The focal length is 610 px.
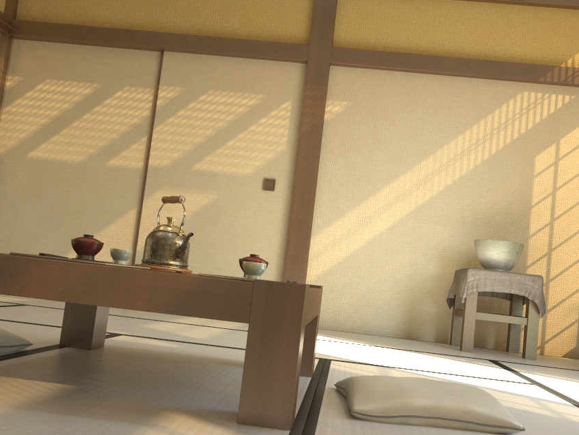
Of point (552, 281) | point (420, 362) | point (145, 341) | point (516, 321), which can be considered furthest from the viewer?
point (552, 281)

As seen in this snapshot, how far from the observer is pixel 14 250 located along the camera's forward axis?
17.5 ft

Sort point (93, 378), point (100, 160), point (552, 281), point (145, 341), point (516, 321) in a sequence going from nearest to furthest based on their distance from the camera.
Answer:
1. point (93, 378)
2. point (145, 341)
3. point (516, 321)
4. point (552, 281)
5. point (100, 160)

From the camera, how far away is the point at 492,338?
485 centimetres

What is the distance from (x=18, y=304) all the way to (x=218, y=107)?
2.26 meters

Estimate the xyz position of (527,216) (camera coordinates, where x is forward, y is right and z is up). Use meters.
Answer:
(4.93, 1.95, 0.01)

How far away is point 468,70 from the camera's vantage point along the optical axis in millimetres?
5050

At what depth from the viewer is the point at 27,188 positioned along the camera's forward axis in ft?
17.7

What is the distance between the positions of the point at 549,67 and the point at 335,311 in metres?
2.68

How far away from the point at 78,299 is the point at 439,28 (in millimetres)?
4455

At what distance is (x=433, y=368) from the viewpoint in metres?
3.03

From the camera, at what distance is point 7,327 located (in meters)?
2.84

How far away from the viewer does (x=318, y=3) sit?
17.2 feet

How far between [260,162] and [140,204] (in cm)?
109

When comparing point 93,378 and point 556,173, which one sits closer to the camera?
point 93,378

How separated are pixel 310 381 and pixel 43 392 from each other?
0.96 metres

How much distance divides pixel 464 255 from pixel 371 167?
1.05 m

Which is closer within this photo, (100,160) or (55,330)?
(55,330)

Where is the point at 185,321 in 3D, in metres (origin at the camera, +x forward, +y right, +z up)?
(4.24, -0.72, -0.72)

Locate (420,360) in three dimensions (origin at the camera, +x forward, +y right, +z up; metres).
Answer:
(3.35, 0.73, -0.79)

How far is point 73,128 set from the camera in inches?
213

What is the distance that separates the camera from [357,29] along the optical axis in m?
5.25

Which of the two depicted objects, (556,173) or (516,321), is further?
(556,173)
